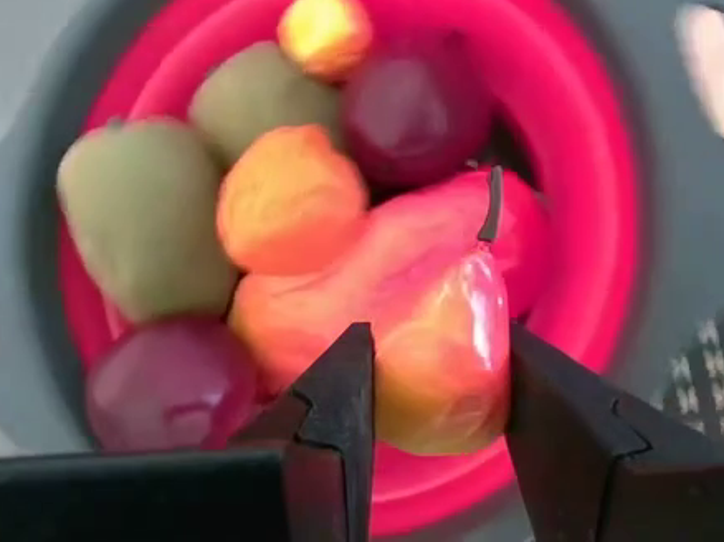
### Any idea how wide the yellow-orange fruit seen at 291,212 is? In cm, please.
4.2

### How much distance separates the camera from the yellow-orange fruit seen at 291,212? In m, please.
0.141

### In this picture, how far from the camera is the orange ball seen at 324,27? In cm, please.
16.6

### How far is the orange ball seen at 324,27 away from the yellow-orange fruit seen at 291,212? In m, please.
0.065

